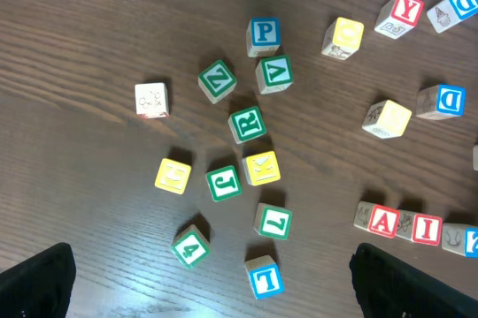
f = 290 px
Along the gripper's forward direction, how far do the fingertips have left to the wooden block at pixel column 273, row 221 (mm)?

Approximately 163 millimetres.

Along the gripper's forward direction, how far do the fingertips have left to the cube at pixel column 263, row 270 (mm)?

Approximately 140 millimetres.

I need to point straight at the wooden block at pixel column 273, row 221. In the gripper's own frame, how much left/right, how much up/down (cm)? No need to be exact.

Right by 6 centimetres / down by 11 centimetres.

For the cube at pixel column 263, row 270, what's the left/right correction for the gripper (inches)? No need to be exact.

Right by 2 inches.

